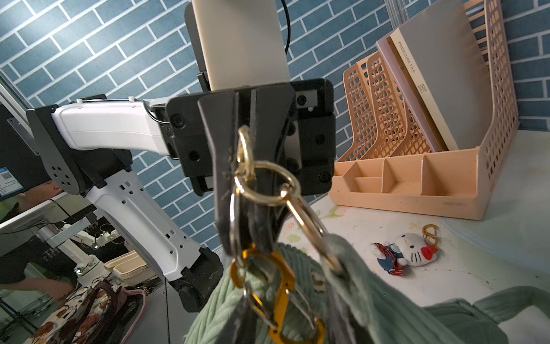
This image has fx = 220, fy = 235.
Between the surface at <65, 141> and the surface at <372, 26>, the lens is nearest to the surface at <65, 141>.
Between the surface at <408, 185> and the surface at <306, 31>, the lens is nearest to the surface at <408, 185>.
Between the surface at <183, 288> and the surface at <234, 149>, the lens is nearest to the surface at <234, 149>.
